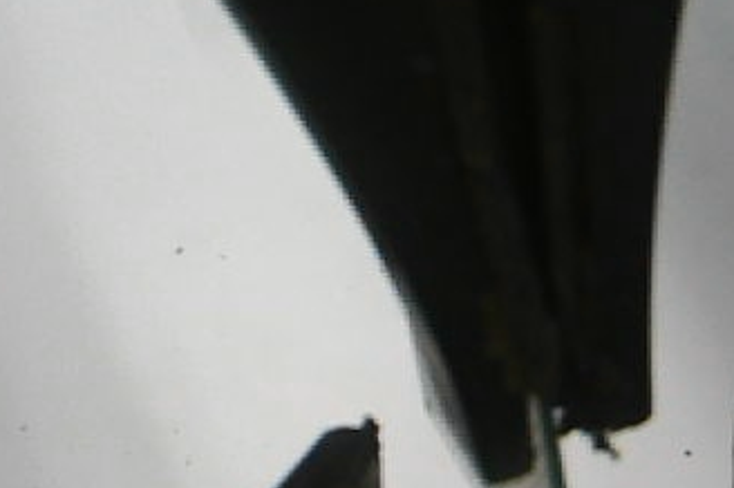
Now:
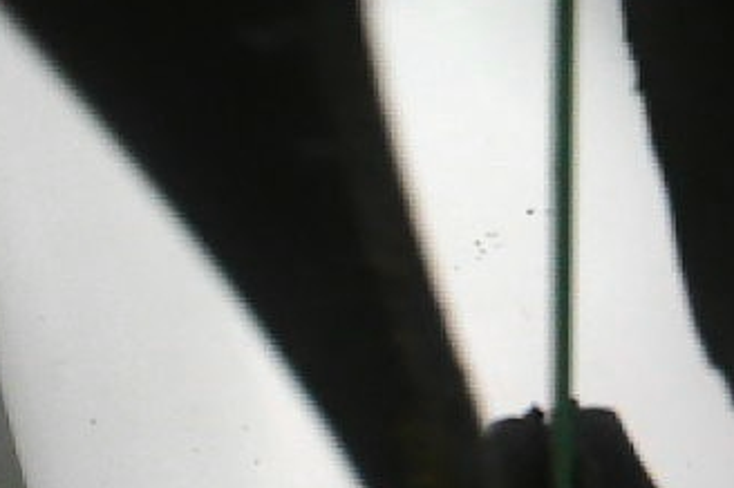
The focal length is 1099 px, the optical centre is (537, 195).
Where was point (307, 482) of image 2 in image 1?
[239, 479]
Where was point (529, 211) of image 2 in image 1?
hidden
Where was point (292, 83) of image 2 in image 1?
moved
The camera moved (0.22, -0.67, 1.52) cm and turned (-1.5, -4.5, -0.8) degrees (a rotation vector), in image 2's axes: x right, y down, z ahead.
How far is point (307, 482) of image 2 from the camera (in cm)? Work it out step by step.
Match in image 1: (239, 479)
Lens distortion: small
Corrected for the turn = (239, 479) rotated by (1.5, 4.5, 0.8) degrees = (328, 440)
Parallax in y = 440 - 482 = -42 px
Pixels from centre = 440 - 195 = 245 px
Depth = (focal length · move down - pixels from centre · move ahead) / parallax = (1099 · (-0.67) - 245 · 1.52) / (-42) = (-736.33 - 372.4) / (-42) = -1108.73 / (-42) = 26.4 cm
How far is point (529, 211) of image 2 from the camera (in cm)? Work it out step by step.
Match in image 1: hidden, so can't triangulate
Estimated depth ≈ 30.0 cm
